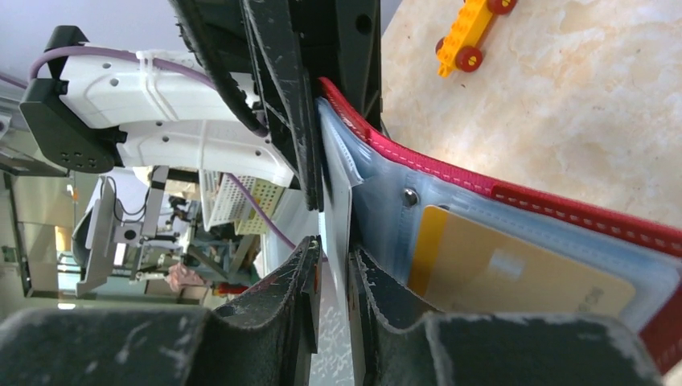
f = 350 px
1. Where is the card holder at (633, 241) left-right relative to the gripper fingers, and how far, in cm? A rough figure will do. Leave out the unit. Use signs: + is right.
7
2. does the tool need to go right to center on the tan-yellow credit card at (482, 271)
yes
